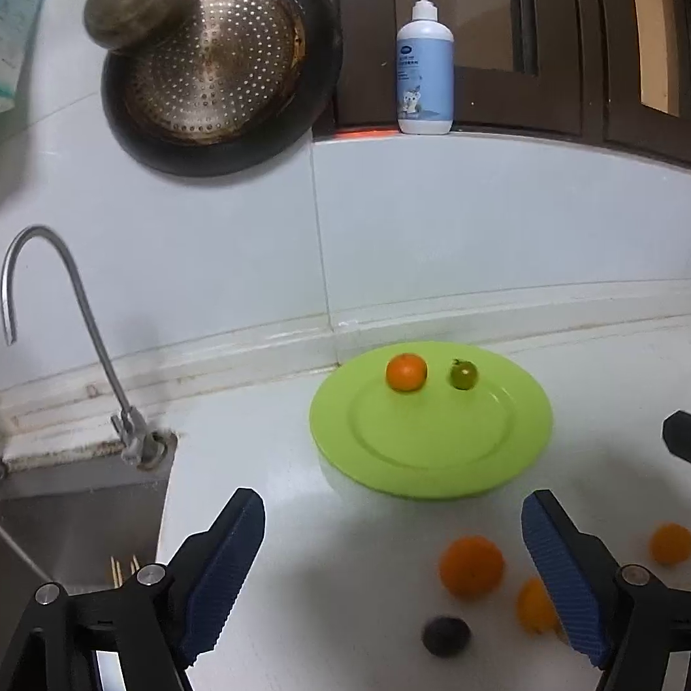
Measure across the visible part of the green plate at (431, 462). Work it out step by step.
Real size: about 21.8 cm
Opposite edges: (308, 421), (553, 421)
Size in pixels = 553 - 308 = 245 px
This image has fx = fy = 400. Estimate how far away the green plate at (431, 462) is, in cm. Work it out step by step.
Depth = focal length * real size / size in pixels = 400 * 21.8 / 245 = 35.6 cm
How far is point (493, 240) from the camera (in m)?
0.432
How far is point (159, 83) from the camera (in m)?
0.219
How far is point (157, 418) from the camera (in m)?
0.397
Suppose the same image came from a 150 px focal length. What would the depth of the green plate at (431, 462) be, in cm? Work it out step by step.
Depth = focal length * real size / size in pixels = 150 * 21.8 / 245 = 13.3 cm
